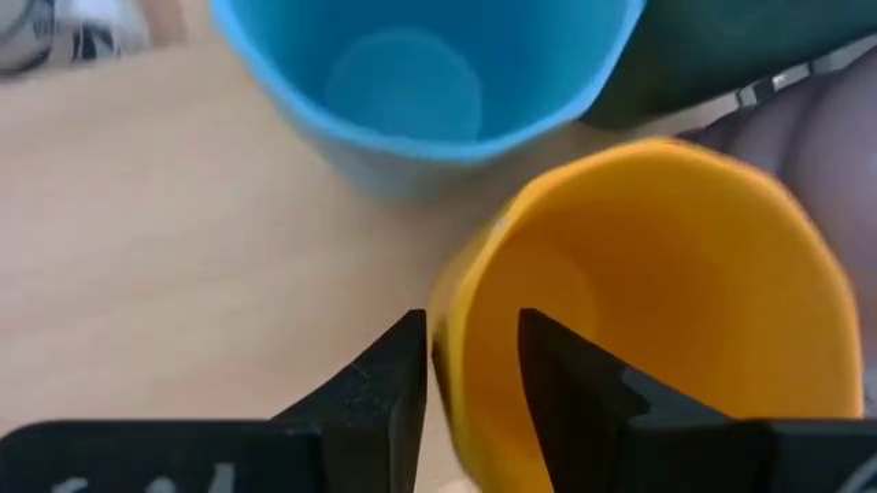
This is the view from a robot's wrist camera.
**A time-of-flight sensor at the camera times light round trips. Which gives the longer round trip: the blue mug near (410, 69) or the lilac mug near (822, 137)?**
The blue mug.

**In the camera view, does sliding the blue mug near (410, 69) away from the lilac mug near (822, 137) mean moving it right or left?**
Left.

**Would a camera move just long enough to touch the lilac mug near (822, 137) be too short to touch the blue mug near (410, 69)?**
Yes.

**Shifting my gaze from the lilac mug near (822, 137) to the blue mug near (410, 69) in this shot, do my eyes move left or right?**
Left.

